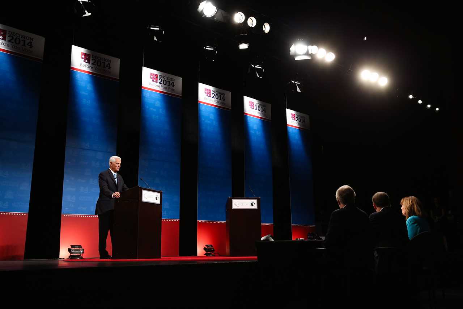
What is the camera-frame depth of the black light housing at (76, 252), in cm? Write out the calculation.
Edges: (67, 251), (84, 251)
Actual span parallel to the image plane ≈ 21.4 cm
Span in the image = 84 - 67 = 17 px
Focal length ≈ 370 px
Depth = focal length × actual span / span in the image = 370 × 21.4 / 17 = 465.8 cm
